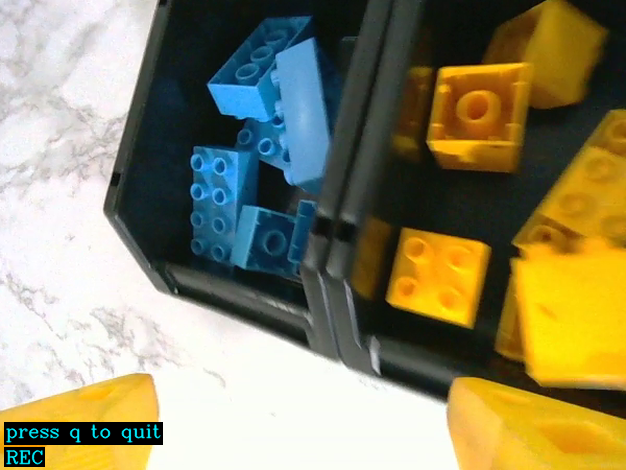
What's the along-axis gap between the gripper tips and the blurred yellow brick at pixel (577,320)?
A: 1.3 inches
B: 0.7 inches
A
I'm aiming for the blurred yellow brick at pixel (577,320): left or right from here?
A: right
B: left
A
